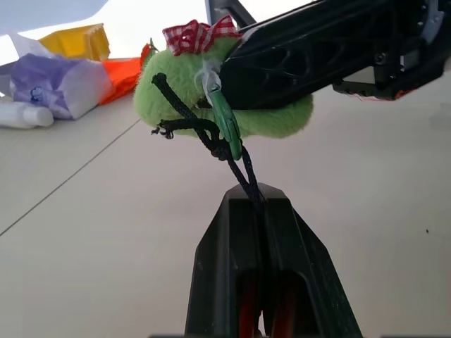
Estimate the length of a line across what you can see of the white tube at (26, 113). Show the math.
True span ≈ 3.8 cm
Opposite edges: (26, 103), (26, 128)
Span in the image = 128 − 103 = 25 px
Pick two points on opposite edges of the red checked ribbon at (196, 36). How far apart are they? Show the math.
True span ≈ 2.4 cm
Opposite edges: (167, 45), (233, 25)
Span in the image = √((233 − 167)² + (45 − 25)²) = 69 px
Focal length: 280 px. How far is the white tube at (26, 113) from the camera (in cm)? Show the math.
Depth = focal length × true span ÷ span in the image = 280 × 3.8 ÷ 25 = 42.6 cm
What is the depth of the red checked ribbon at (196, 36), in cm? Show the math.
Depth = focal length × true span ÷ span in the image = 280 × 2.4 ÷ 69 = 9.7 cm
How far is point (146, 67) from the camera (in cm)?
9.8
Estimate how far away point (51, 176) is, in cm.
30.2
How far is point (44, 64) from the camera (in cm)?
41.7
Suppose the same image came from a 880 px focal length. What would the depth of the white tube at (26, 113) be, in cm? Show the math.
Depth = focal length × true span ÷ span in the image = 880 × 3.8 ÷ 25 = 133.8 cm
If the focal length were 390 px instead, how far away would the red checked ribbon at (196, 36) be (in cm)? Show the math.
Depth = focal length × true span ÷ span in the image = 390 × 2.4 ÷ 69 = 13.6 cm
